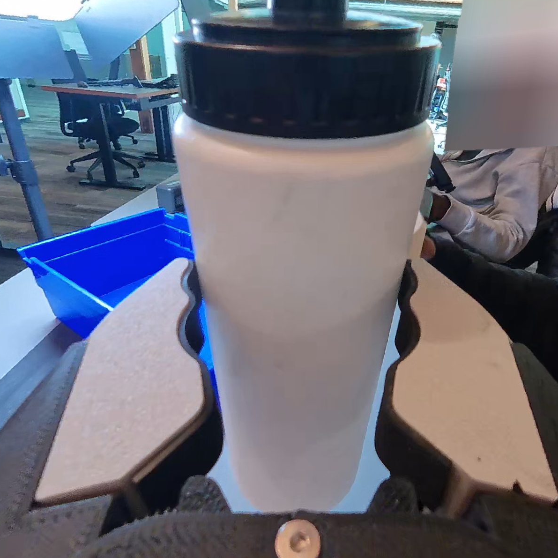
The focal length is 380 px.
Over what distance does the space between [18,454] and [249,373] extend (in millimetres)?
65

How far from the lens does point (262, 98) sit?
0.076 m

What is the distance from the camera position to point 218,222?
3.73 inches

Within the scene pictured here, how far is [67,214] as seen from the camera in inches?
109.94

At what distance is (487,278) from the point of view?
0.382 m

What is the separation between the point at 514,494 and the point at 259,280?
68mm

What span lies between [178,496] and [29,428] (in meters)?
0.030

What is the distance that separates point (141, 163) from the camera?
396.1 cm

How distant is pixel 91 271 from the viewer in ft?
1.817

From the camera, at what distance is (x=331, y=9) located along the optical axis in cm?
8.2

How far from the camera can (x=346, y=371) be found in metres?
0.119

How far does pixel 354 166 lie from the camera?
80 millimetres

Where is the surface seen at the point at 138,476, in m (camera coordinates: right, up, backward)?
(-0.023, -0.032, -0.062)

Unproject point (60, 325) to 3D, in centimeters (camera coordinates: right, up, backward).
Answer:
(-28.7, -6.2, -51.7)

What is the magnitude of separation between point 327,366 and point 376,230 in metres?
0.046

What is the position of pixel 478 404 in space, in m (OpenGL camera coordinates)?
(0.039, -0.025, -0.072)
